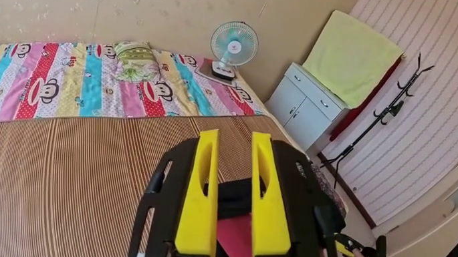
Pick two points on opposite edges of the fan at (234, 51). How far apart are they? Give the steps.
True size ≈ 29.9 cm
Endpoints: (212, 51), (256, 51)
Apparent size = 256 − 212 = 44 px
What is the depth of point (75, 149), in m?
0.436
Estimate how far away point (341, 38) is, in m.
1.607
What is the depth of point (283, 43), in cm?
170.1
